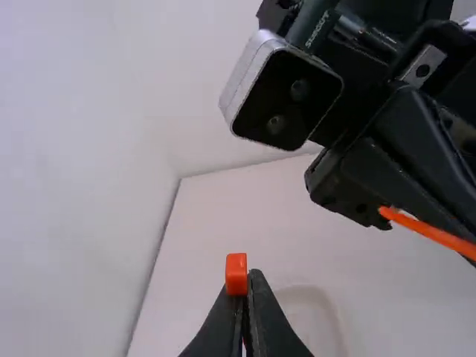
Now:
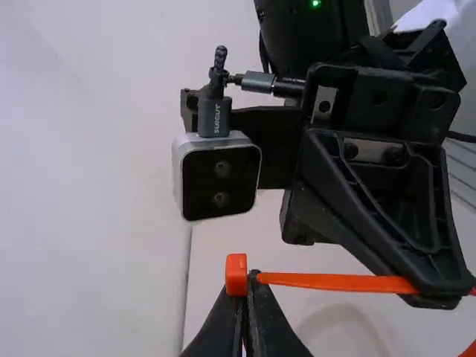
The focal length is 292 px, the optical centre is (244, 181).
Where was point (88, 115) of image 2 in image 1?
[102, 36]
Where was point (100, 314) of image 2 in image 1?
[76, 237]
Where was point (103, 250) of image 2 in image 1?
[90, 177]
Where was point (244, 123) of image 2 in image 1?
moved
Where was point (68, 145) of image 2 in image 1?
[76, 61]
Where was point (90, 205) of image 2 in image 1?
[87, 129]
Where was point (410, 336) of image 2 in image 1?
[364, 328]
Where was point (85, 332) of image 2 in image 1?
[58, 250]
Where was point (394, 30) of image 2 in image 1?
[464, 27]
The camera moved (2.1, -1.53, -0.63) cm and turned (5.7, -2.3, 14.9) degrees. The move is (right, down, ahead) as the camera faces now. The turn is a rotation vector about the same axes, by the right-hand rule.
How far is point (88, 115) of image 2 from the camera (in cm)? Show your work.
Match in image 1: (102, 36)
Lens distortion: small
Corrected for the turn = (102, 36) rotated by (-5.7, 2.3, -14.9) degrees = (94, 110)
Disparity in x = 94 - 88 = 6 px, too small to triangulate
Depth ≈ 79.4 cm
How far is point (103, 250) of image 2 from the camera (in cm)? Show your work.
Match in image 1: (90, 177)
Lens distortion: small
Corrected for the turn = (90, 177) rotated by (-5.7, 2.3, -14.9) degrees = (111, 244)
Disparity in x = 111 - 103 = 8 px, too small to triangulate
Depth ≈ 59.6 cm
